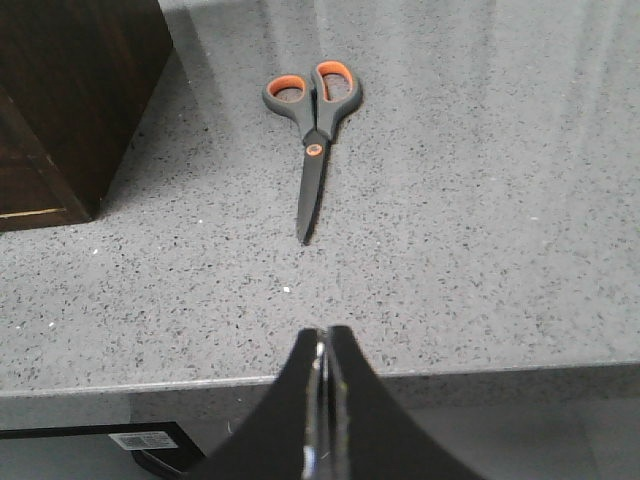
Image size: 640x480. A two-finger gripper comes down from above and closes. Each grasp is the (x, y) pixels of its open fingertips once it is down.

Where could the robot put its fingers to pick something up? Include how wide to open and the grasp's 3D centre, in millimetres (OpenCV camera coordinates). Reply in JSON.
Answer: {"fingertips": [[287, 147], [353, 130]], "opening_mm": 50, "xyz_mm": [-3, -66, 359]}

